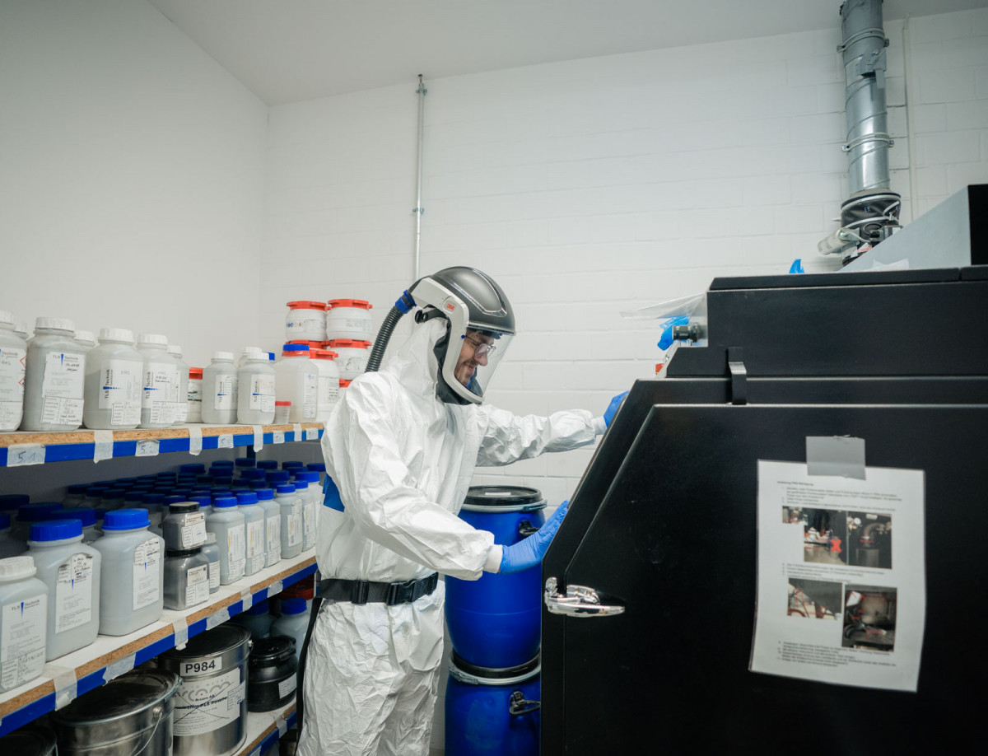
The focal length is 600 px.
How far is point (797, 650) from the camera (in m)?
0.691
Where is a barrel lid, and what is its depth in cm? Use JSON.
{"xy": [119, 697], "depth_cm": 118.5}
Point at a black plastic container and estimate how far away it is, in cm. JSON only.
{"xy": [271, 673], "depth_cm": 155.4}
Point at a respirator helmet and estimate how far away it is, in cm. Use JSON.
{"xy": [465, 329], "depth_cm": 128.5}
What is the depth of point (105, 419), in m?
1.139
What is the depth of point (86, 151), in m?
1.596
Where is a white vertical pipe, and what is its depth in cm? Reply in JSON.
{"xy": [418, 193], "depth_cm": 209.6}
